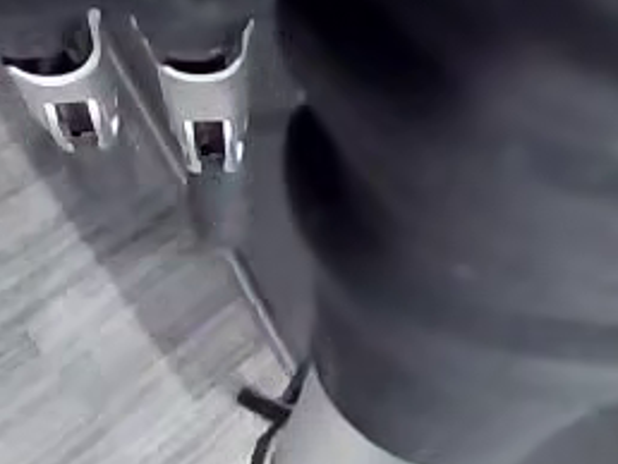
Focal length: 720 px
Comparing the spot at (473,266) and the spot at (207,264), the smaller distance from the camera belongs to the spot at (473,266).
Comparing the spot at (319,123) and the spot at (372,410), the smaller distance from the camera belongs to the spot at (319,123).
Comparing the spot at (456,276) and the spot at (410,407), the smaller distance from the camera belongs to the spot at (456,276).
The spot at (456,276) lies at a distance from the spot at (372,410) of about 5.1 cm.
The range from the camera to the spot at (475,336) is 12.8 cm.
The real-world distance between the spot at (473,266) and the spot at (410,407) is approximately 4.6 cm.
